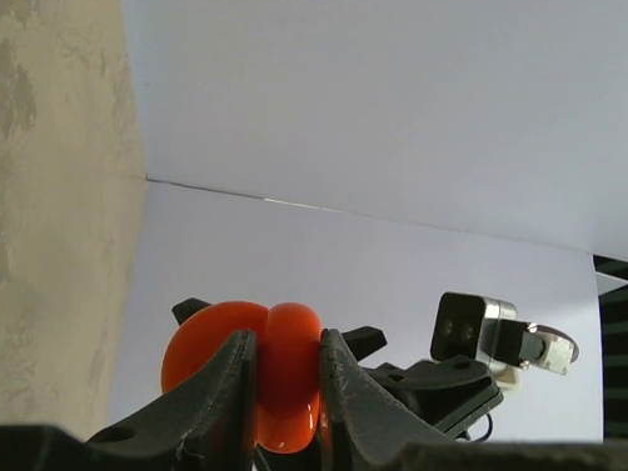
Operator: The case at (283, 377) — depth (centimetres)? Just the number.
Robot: 13.8
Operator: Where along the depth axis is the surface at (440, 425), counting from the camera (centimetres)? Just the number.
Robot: 19.1
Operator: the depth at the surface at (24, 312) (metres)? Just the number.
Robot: 0.291
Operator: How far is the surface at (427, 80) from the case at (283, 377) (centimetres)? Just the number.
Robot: 48.7
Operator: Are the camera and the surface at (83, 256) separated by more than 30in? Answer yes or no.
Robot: No.
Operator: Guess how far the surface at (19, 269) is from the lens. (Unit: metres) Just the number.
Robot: 0.275
